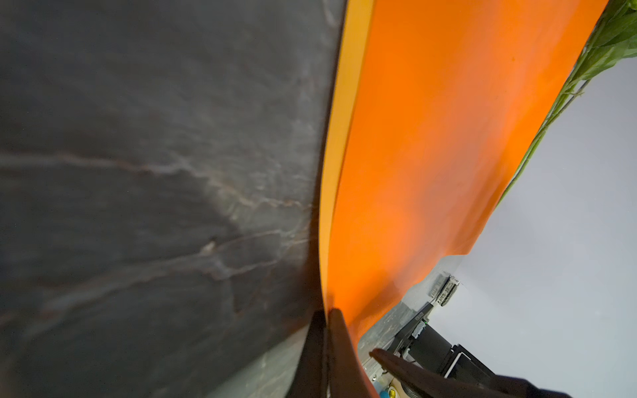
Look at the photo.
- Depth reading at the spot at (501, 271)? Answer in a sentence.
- The spot at (501, 271) has a depth from the camera of 58.5 cm.
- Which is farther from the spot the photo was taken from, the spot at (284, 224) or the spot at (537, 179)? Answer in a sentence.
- Comparing the spot at (284, 224) with the spot at (537, 179), the object at greater depth is the spot at (537, 179).
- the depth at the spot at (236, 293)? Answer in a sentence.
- The distance from the camera to the spot at (236, 293) is 6.1 cm.
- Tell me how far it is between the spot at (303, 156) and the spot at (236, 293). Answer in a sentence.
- As the crow flies, the spot at (303, 156) to the spot at (236, 293) is 3.9 cm.
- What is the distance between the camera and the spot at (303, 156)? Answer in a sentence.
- The estimated depth of the spot at (303, 156) from the camera is 5.6 cm.
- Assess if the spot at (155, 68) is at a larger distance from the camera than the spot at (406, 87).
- No.
